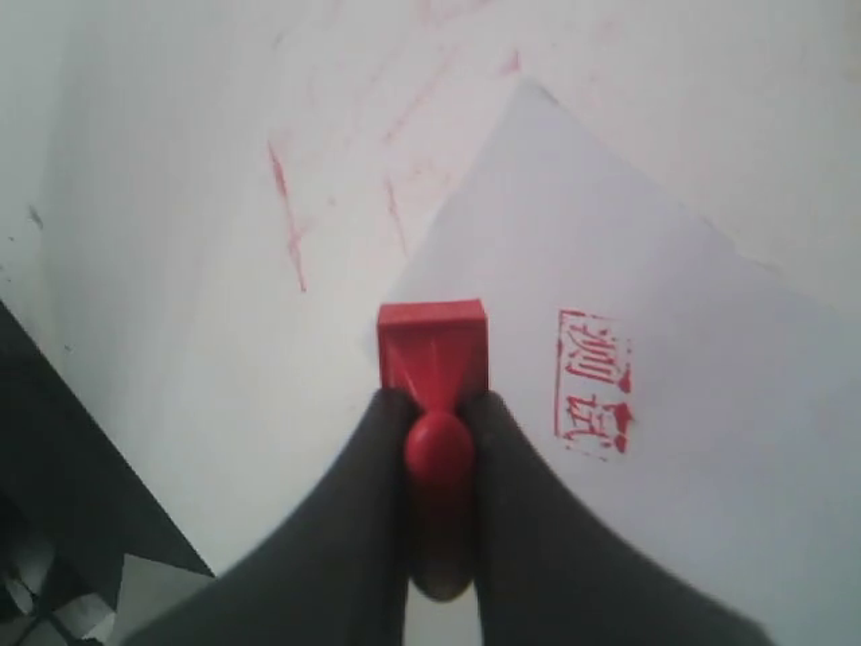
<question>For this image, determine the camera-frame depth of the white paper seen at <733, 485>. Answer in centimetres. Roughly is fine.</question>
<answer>16</answer>
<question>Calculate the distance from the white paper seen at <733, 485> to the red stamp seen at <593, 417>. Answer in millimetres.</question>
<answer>36</answer>
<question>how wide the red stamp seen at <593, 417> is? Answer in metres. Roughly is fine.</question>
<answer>0.02</answer>
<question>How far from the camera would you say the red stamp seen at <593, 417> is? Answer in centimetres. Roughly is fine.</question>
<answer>18</answer>
